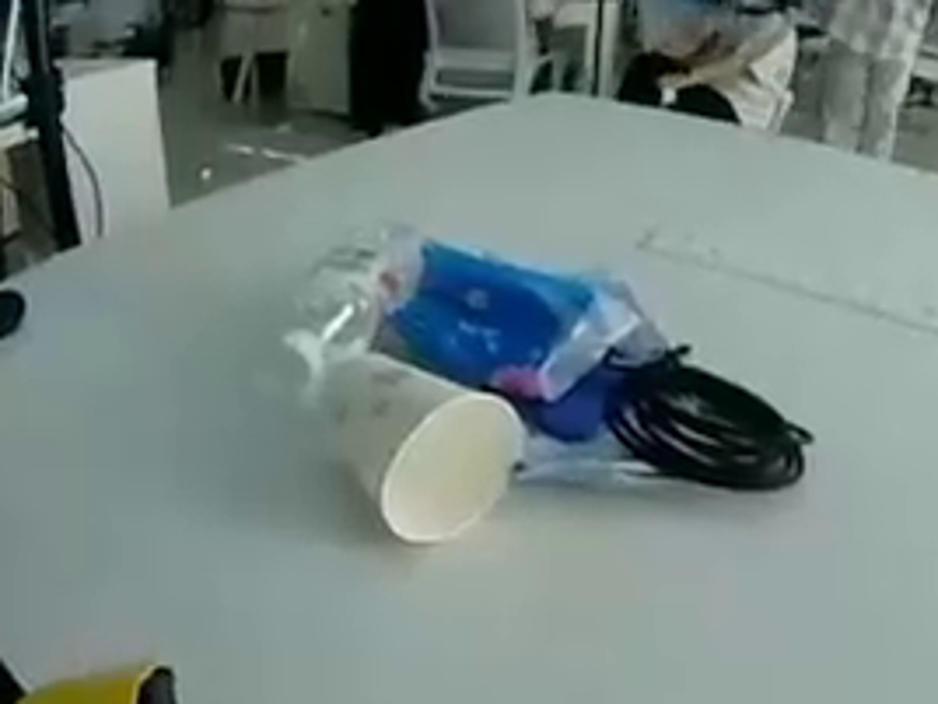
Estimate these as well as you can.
Operator: how far away is the white paper cup from the camera in this shot
(A) 214 millimetres
(B) 309 millimetres
Robot: (B)
Operator: For a two-finger grasp, how wide is the white paper cup?
(A) 57 millimetres
(B) 89 millimetres
Robot: (B)
